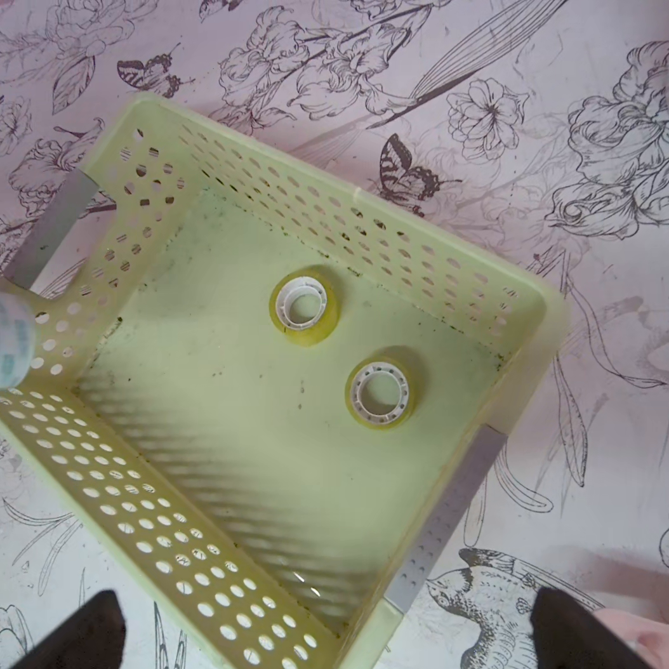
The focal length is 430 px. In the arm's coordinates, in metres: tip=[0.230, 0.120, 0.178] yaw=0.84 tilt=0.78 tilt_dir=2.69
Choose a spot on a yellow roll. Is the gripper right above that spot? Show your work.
Yellow roll: at (299, 284)
Where the gripper would land: (386, 569)
Offset right in the image ≈ -0.066 m
Offset up in the image ≈ 0.162 m
Image right, in the arm's axes = (cos(yaw), sin(yaw)) = (cos(0.84), sin(0.84)) = (0.667, 0.745)
Image up, in the arm's axes = (-sin(yaw), cos(yaw)) = (-0.745, 0.667)
Move = offset right · image right + offset up · image up = -0.066 · (0.667, 0.745) + 0.162 · (-0.745, 0.667) = (-0.165, 0.059) m
Goal = tip + move = (0.230, 0.120) + (-0.165, 0.059) = (0.065, 0.179) m
Length of the move = √((-0.165)² + 0.059²) = 0.175 m
Lined up (within 0.02 m)? 0.175 ≥ 0.02, so no
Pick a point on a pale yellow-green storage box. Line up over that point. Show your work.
Pale yellow-green storage box: at (278, 516)
Where the gripper would land: (386, 569)
Offset right in the image ≈ -0.080 m
Offset up in the image ≈ 0.017 m
Image right, in the arm's axes = (cos(yaw), sin(yaw)) = (cos(0.84), sin(0.84)) = (0.667, 0.745)
Image up, in the arm's axes = (-sin(yaw), cos(yaw)) = (-0.745, 0.667)
Move = offset right · image right + offset up · image up = -0.080 · (0.667, 0.745) + 0.017 · (-0.745, 0.667) = (-0.066, -0.048) m
Goal = tip + move = (0.230, 0.120) + (-0.066, -0.048) = (0.164, 0.072) m
Length of the move = √((-0.066)² + (-0.048)²) = 0.082 m
Already lined up (within 0.02 m)? 0.082 ≥ 0.02, so no
